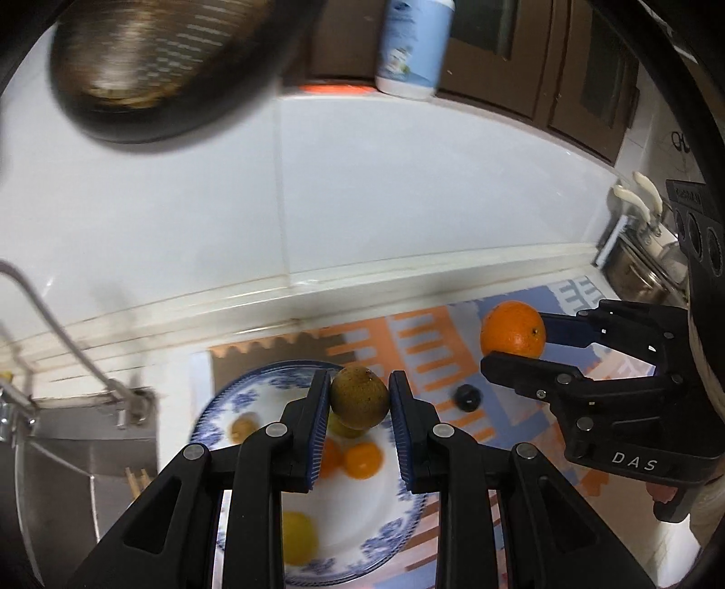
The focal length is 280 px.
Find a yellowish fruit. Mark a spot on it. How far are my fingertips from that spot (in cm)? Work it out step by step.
Where the fingertips would meet: at (358, 380), depth: about 13.1 cm
Yellowish fruit: at (358, 395), depth: about 10.4 cm
Ahead = object depth - fingertip depth = 10.4 - 13.1 = -2.7 cm
Right of the fingertips: about 0.0 cm
Down from the fingertips: about -0.1 cm
Distance = sqrt(ahead^2 + right^2 + down^2) = sqrt((-2.7)^2 + 0.0^2 + (-0.1)^2) = 2.7 cm
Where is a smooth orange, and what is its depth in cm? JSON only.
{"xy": [363, 459], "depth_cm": 19.7}
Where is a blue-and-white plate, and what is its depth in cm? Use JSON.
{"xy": [366, 520], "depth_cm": 17.8}
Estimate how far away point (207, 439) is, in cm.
20.8
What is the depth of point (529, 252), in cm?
41.1
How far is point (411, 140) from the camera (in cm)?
23.3
